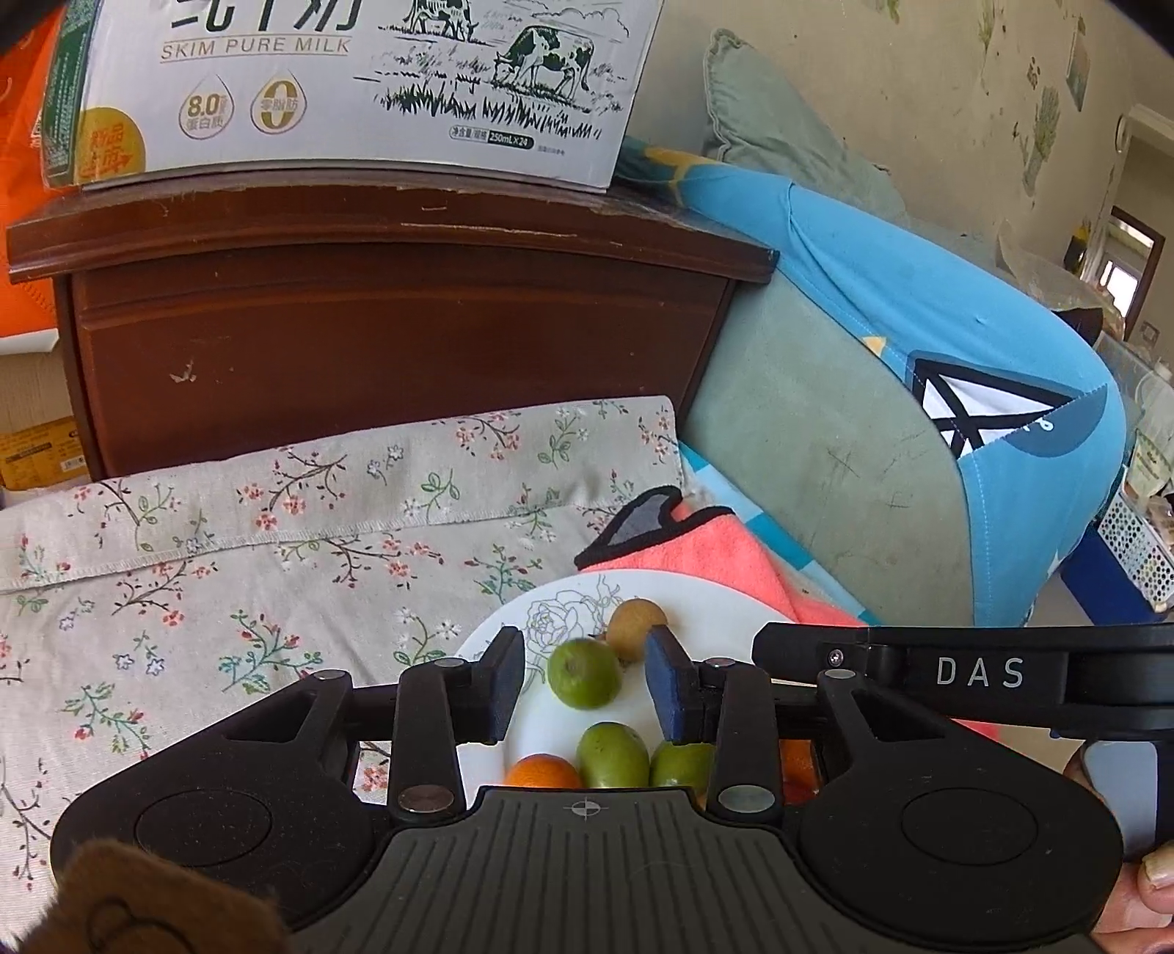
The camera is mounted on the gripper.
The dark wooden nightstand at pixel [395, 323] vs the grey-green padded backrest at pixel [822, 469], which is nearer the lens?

The dark wooden nightstand

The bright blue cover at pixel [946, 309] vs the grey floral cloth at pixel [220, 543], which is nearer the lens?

The grey floral cloth

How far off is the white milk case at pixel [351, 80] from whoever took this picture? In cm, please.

20 cm

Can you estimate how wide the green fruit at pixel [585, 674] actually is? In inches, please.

1 in

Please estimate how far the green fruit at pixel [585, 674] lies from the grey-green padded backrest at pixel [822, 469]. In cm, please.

26 cm

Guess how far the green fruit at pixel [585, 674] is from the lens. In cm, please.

21 cm

